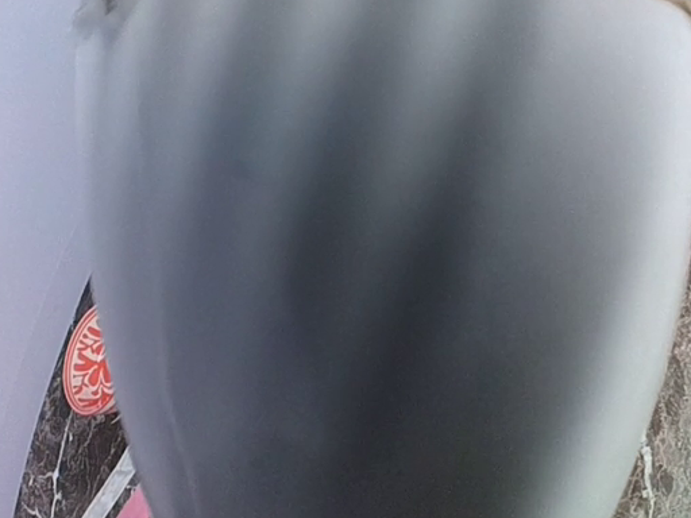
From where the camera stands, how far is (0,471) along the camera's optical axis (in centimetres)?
46.5

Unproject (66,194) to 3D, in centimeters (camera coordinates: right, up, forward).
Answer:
(-38.4, 8.4, 55.5)

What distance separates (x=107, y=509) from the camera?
35.4 cm

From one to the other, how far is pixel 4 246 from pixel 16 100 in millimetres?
189

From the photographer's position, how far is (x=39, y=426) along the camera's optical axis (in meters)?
0.484

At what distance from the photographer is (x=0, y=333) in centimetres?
48.1

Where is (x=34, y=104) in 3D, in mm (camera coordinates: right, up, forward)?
(-416, 199, 496)

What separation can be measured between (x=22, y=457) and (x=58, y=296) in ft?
0.786

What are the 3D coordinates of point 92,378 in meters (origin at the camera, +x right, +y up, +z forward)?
(-0.260, -0.124, 0.418)

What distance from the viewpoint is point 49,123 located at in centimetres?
51.9

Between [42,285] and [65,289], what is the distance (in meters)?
0.036

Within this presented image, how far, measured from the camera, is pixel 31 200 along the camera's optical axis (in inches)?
20.11

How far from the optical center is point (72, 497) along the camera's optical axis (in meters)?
0.407

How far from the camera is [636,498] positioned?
20.6cm

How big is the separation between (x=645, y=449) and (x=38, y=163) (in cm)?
69.6

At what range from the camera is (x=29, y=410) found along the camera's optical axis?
50.9 cm

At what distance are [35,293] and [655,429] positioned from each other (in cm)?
67.1

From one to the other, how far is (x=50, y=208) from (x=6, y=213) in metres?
0.067
